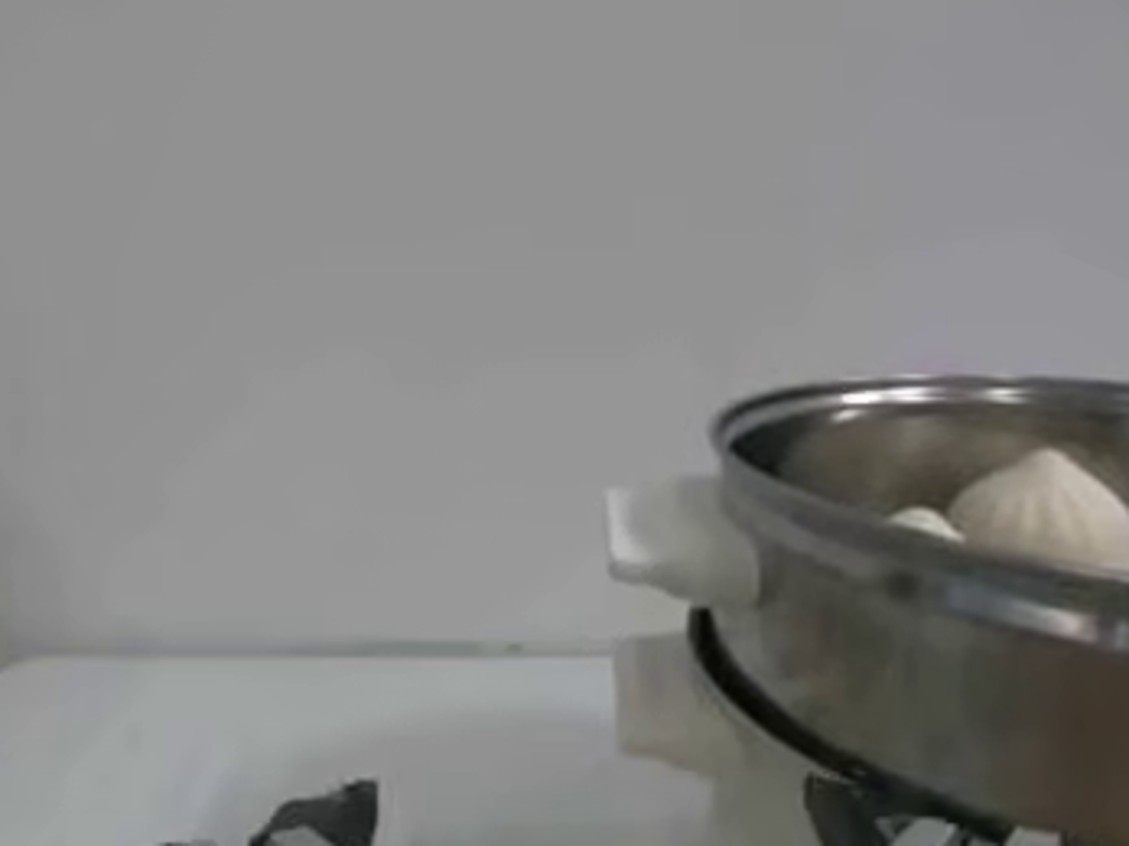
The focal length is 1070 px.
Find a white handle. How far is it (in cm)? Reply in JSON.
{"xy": [678, 548], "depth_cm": 32.5}
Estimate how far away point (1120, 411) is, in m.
0.458
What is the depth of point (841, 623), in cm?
28.6
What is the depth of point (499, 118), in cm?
61.1
